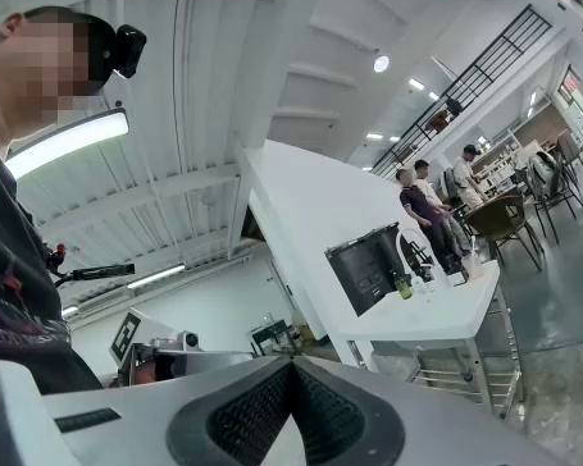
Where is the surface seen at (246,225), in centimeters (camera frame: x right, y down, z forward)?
(-88.7, -15.0, 380.0)

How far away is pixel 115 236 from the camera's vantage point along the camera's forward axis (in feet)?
7.296

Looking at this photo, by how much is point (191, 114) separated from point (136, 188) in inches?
40.66

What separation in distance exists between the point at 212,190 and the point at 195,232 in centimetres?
113.0

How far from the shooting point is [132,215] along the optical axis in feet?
7.063

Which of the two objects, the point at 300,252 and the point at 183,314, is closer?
the point at 300,252

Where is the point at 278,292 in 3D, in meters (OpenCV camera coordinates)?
(-0.327, 1.498, 4.705)

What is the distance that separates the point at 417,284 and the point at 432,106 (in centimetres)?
628.3

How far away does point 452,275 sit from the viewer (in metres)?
0.682

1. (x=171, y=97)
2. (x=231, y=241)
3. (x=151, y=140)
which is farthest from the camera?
(x=231, y=241)

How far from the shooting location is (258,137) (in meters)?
1.927

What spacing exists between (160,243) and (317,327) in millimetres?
2984

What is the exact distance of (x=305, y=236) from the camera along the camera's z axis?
1.756 meters

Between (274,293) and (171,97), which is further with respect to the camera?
(274,293)

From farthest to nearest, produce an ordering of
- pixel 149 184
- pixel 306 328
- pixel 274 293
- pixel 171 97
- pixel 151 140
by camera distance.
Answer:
pixel 274 293 > pixel 306 328 > pixel 149 184 > pixel 151 140 > pixel 171 97

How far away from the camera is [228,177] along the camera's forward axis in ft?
7.566

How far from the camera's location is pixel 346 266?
196.6 centimetres

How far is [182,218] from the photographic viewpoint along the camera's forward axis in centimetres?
283.3

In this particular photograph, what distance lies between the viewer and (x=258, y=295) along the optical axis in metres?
4.559

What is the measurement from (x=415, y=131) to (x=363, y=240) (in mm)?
5092

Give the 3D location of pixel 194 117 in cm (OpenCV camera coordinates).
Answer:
(-88.6, -109.6, 159.0)

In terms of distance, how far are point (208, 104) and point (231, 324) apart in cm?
427.0

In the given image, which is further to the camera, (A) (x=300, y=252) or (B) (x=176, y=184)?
(B) (x=176, y=184)
